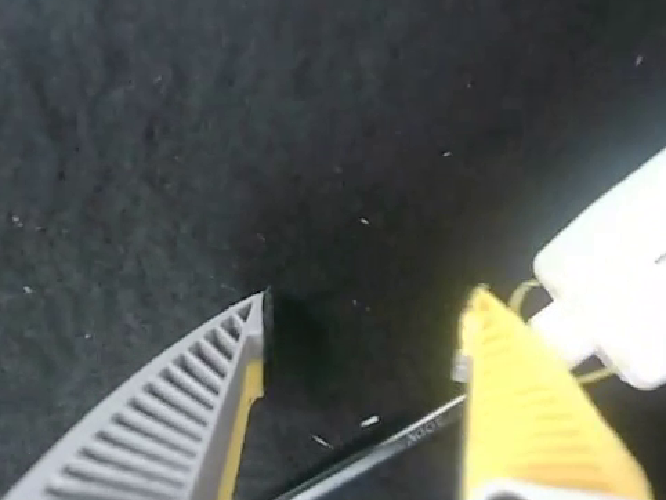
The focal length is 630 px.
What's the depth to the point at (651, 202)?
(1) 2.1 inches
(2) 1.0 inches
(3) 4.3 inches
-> (3) 4.3 inches
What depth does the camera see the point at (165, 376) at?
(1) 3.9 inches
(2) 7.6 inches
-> (1) 3.9 inches
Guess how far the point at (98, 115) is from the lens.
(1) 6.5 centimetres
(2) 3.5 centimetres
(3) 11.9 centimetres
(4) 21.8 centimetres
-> (3) 11.9 centimetres
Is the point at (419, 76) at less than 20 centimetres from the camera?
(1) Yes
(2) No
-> (1) Yes
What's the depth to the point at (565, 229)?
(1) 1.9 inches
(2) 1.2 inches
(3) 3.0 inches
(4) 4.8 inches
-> (4) 4.8 inches
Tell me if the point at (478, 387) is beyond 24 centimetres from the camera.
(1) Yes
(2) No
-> (2) No
